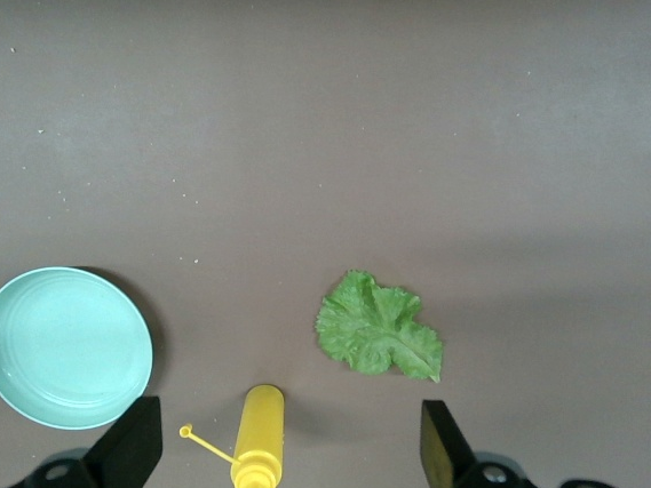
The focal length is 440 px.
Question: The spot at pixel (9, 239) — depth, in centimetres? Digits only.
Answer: 51.1

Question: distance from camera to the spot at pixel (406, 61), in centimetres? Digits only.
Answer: 48.5

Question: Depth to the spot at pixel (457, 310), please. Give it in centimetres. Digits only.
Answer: 53.0

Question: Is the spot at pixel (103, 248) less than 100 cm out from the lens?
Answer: Yep

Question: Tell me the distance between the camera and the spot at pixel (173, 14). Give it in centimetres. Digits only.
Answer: 47.5

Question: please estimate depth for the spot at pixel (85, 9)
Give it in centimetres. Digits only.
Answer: 47.4

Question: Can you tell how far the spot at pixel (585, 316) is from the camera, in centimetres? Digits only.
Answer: 53.3

